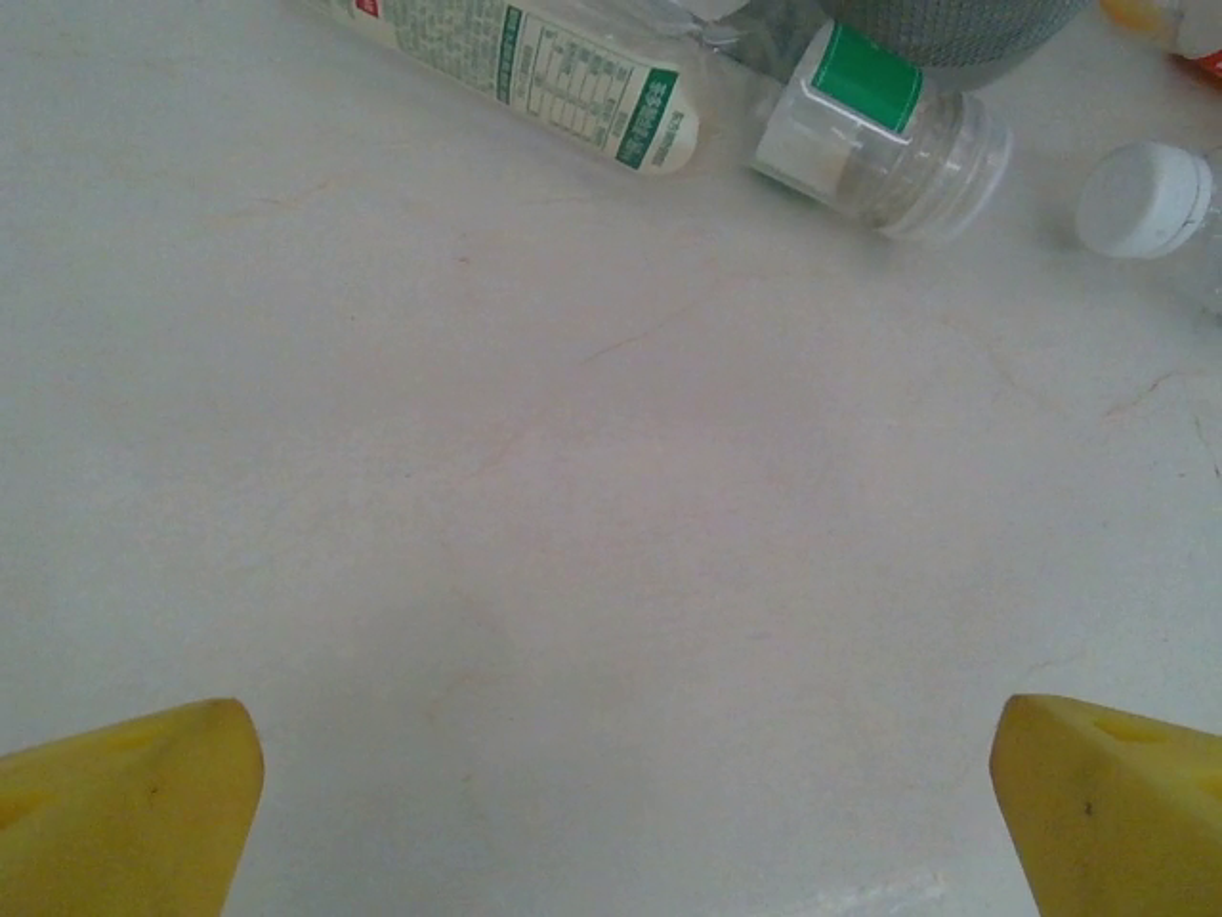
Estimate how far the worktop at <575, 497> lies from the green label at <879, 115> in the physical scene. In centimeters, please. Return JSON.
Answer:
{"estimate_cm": 12.8}
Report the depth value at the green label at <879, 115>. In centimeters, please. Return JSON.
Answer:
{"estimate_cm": 19.4}
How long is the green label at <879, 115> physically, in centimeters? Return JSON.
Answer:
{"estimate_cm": 2.8}
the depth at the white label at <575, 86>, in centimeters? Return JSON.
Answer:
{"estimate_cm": 18.8}
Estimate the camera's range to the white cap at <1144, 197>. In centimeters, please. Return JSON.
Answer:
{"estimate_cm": 21.4}
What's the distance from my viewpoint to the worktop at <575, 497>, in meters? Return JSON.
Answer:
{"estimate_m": 0.199}
